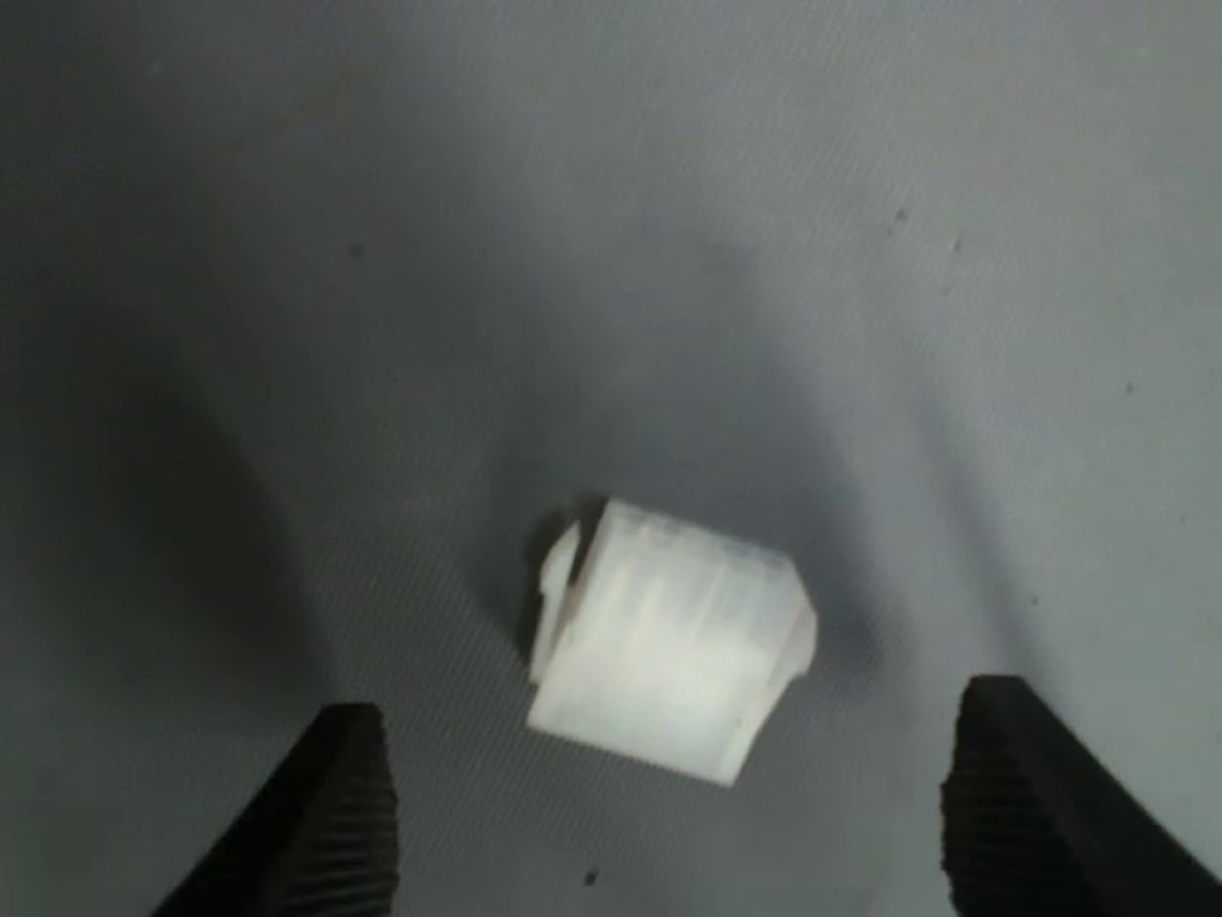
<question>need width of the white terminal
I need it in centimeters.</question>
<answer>3.0 cm</answer>
